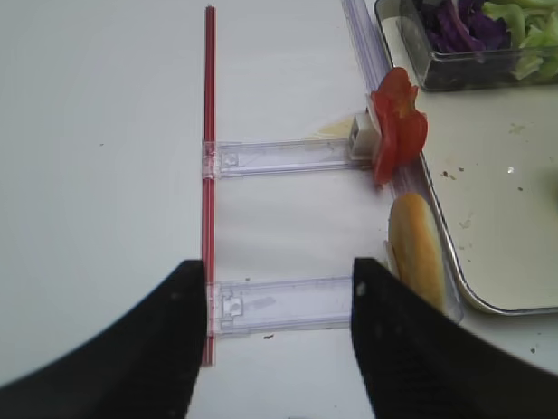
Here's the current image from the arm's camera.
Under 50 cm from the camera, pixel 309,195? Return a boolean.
True
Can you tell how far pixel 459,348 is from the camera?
7.4 cm
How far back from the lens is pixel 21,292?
33.6 cm
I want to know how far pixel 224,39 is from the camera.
48.5 cm
